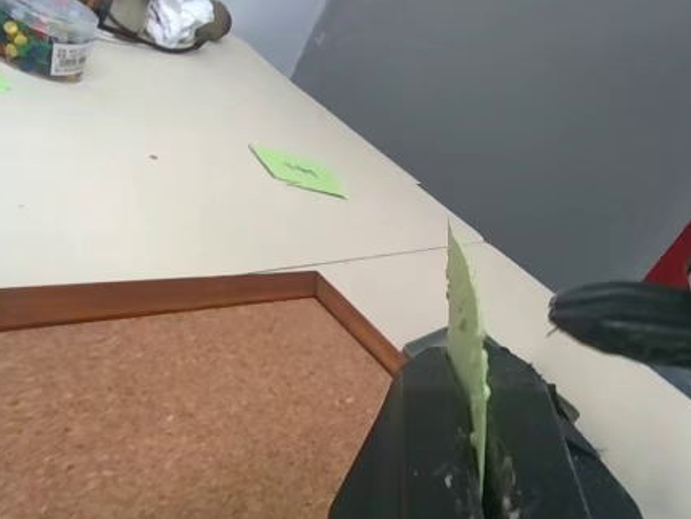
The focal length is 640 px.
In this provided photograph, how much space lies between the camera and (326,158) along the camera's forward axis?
56.8cm

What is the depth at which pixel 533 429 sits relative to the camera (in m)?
0.066

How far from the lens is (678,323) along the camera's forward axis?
0.227 meters

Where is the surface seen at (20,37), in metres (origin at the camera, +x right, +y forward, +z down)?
(-0.194, 0.405, -0.132)

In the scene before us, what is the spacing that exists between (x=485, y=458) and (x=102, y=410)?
0.510 feet

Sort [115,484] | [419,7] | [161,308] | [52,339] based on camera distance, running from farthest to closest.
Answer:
[419,7]
[161,308]
[52,339]
[115,484]

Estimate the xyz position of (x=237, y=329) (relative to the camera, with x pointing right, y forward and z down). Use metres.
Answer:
(-0.043, 0.259, 0.029)

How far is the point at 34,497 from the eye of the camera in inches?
6.17

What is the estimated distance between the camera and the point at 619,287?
0.236 m

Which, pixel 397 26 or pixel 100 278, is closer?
pixel 100 278

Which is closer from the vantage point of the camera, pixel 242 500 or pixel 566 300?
pixel 242 500

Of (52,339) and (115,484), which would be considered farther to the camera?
(52,339)

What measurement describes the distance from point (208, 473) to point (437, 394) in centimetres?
13.6

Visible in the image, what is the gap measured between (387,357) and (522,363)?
0.709ft

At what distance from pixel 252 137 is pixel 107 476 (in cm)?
37.9

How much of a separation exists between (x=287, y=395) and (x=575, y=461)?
183 mm

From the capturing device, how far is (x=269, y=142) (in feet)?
1.728

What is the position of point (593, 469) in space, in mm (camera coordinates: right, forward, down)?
(27, 64, 23)

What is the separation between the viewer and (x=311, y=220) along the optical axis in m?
0.437

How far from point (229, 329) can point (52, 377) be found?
3.00 inches

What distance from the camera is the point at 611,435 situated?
373mm

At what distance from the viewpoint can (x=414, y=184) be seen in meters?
0.655

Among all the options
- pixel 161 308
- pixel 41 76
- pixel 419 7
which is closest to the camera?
pixel 161 308
